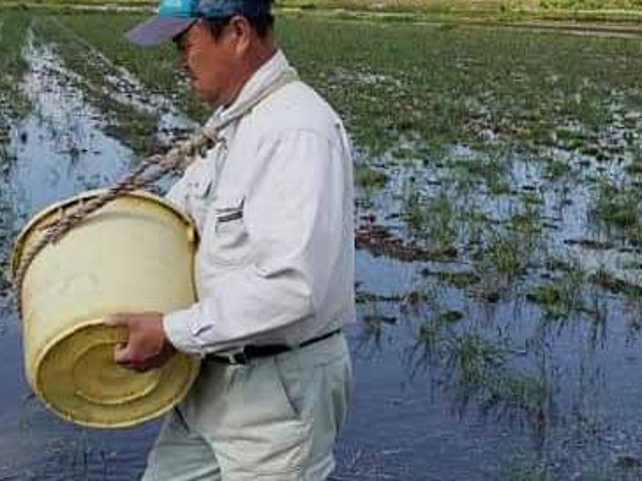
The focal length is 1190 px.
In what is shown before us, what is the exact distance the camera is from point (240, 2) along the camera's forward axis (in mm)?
2303

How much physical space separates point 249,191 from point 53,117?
12258 mm

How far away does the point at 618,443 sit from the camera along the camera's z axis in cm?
428

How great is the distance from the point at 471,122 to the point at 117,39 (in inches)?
725

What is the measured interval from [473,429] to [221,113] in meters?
2.36

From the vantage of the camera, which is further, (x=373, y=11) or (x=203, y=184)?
(x=373, y=11)

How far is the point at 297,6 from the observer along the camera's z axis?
6410cm

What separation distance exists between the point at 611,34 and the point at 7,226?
102 ft

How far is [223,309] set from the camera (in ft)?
7.14

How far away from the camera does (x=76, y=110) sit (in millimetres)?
14954

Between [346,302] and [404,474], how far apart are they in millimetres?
1755

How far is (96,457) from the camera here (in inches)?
160

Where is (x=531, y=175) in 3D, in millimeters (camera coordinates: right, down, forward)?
(1776, -546, 10162)

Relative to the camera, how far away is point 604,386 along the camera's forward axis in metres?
4.89

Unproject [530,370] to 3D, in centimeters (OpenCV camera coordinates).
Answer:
(88, 55, 503)

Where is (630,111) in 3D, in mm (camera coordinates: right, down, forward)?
(3986, -1650, 15619)

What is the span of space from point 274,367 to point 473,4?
63666 millimetres

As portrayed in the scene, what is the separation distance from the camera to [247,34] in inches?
92.5

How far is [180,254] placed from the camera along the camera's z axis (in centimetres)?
250

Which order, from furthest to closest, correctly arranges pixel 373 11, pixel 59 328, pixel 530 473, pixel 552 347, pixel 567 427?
1. pixel 373 11
2. pixel 552 347
3. pixel 567 427
4. pixel 530 473
5. pixel 59 328

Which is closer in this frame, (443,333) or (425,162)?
(443,333)

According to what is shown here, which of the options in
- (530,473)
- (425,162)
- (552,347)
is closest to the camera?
(530,473)

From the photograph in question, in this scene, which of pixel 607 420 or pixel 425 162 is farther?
pixel 425 162
